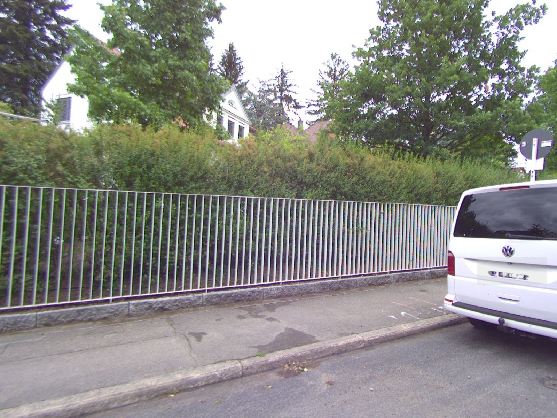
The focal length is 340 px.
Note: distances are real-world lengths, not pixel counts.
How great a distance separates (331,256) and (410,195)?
2655 mm

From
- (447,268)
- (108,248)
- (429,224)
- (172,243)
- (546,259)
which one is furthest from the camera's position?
(429,224)

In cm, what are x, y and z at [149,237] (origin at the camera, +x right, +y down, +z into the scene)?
(-193, 40, 523)

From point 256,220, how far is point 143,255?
1926mm

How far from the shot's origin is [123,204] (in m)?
5.01

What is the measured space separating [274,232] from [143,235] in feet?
7.13

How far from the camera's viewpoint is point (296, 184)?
6427 mm

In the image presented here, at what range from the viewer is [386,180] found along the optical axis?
7369 millimetres

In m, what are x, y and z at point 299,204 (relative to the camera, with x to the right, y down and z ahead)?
(0.41, -0.08, 6.44)

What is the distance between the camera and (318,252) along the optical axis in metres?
6.49

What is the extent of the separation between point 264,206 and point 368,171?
2.43m

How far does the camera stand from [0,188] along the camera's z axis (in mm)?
4336

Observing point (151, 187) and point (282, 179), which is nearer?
point (151, 187)

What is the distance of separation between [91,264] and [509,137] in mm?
16761

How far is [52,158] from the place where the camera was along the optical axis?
4.67 meters

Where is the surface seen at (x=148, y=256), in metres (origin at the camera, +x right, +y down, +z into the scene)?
(-1.94, 0.69, 5.24)

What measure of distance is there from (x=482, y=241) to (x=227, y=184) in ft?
12.8

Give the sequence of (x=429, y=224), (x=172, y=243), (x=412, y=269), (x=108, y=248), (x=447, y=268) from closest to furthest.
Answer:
(x=447, y=268)
(x=108, y=248)
(x=172, y=243)
(x=412, y=269)
(x=429, y=224)

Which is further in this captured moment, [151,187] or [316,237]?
[316,237]

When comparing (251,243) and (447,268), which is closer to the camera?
(447,268)

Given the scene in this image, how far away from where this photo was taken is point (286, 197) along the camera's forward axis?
615cm

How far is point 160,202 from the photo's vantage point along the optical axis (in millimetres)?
5273

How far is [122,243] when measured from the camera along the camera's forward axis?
16.2ft
